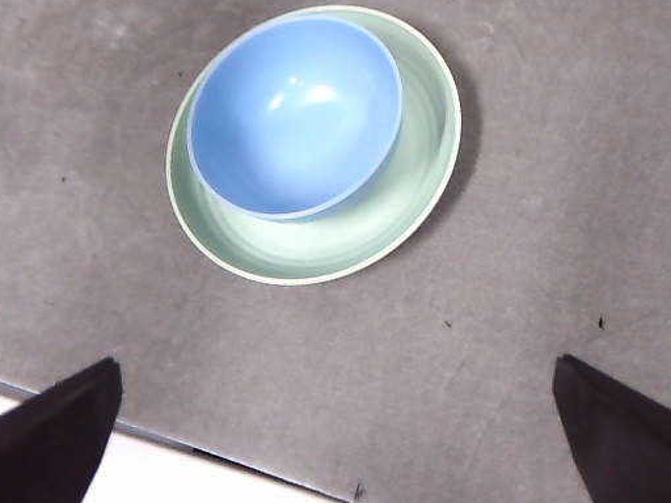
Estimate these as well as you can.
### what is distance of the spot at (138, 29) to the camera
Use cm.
The camera is 48.4 centimetres from the spot at (138, 29).

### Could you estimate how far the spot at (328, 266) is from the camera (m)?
Looks like 0.370 metres.

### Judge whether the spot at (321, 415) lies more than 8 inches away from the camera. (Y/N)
Y

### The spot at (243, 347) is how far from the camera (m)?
Looks like 0.378 metres.

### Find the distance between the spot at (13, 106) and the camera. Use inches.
The camera is 19.5 inches from the spot at (13, 106).

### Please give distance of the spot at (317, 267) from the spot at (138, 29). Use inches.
Around 10.6 inches, point to point.

